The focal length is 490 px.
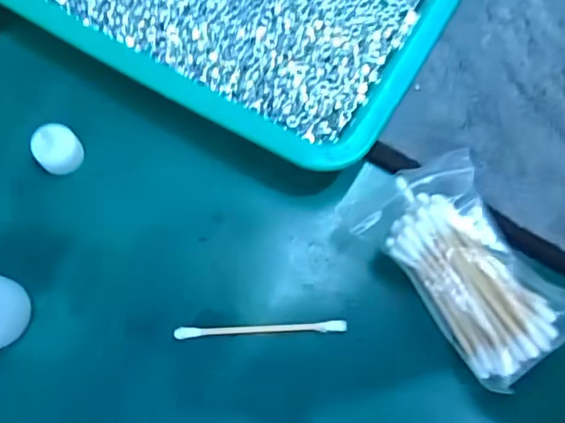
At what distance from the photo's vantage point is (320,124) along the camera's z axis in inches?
8.80

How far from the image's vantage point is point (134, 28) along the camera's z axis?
23.5cm

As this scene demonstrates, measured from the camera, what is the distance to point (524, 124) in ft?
0.794

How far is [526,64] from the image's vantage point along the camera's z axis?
255 millimetres

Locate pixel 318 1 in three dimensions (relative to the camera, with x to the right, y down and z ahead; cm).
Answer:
(1.8, -10.4, 25.1)

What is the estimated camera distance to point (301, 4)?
0.810ft

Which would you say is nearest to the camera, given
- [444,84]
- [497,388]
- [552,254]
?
[497,388]

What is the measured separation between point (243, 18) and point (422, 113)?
3.84 inches

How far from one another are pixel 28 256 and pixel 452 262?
0.581 ft

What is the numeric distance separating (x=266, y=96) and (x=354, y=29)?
57 mm

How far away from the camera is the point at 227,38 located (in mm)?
237

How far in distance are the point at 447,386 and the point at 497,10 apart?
0.625 feet

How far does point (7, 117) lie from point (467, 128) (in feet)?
0.714

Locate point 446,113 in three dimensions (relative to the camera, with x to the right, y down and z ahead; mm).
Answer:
(78, -46, 241)

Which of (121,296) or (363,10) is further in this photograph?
(363,10)

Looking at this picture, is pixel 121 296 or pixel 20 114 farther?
pixel 20 114

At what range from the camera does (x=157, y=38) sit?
0.762 ft

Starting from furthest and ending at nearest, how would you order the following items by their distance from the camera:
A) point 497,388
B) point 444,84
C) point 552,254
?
point 444,84
point 552,254
point 497,388

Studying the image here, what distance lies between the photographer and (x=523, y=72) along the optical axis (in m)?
0.253

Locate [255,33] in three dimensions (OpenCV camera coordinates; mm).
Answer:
(-13, -85, 239)

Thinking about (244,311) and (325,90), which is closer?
(244,311)

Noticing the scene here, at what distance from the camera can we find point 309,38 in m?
0.237
